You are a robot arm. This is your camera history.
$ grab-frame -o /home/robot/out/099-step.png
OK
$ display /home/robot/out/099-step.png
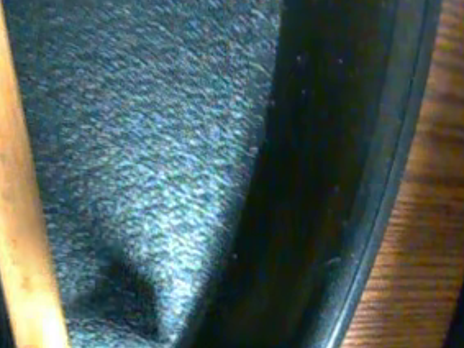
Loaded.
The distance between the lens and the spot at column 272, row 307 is 4.0 inches.
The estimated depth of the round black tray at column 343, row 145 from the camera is 3.8 inches.
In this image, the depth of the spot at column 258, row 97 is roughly 3.9 inches.
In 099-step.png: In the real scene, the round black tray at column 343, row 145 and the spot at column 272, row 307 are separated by 1.2 inches, point to point.
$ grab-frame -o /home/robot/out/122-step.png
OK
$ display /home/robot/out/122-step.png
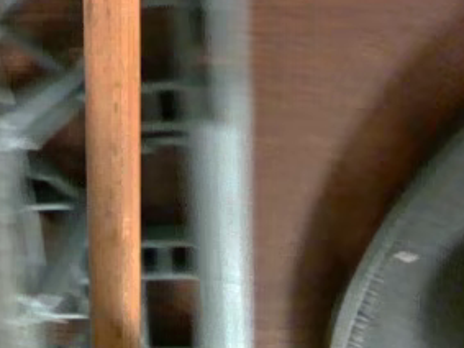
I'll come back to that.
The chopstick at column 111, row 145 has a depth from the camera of 3.1 inches.
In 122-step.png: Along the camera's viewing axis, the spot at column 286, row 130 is 9.1 inches out.
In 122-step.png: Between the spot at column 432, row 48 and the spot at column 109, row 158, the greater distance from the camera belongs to the spot at column 432, row 48.
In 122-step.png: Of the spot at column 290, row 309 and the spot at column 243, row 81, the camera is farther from the spot at column 290, row 309.
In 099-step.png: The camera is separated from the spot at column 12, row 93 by 2.9 inches.
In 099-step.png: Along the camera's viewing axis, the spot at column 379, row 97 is 3.7 inches out.
